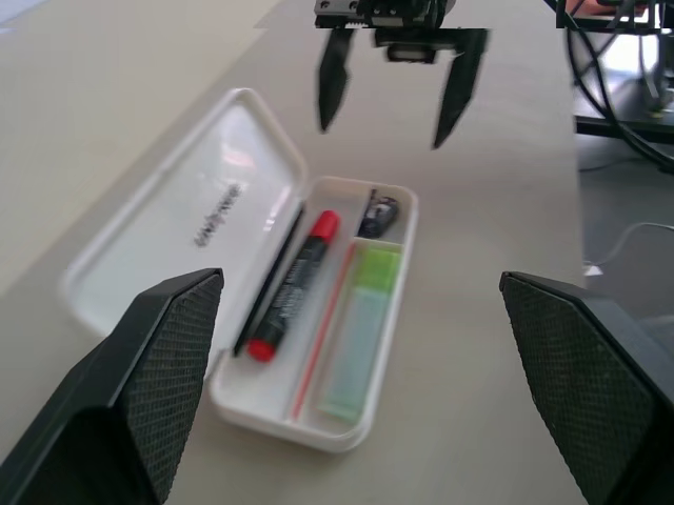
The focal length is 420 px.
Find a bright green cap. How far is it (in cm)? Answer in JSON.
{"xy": [377, 270], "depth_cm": 28.0}
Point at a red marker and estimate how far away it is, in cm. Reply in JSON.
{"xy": [289, 297], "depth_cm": 26.5}
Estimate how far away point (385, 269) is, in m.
0.279
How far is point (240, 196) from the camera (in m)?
0.277
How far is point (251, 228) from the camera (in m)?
0.279
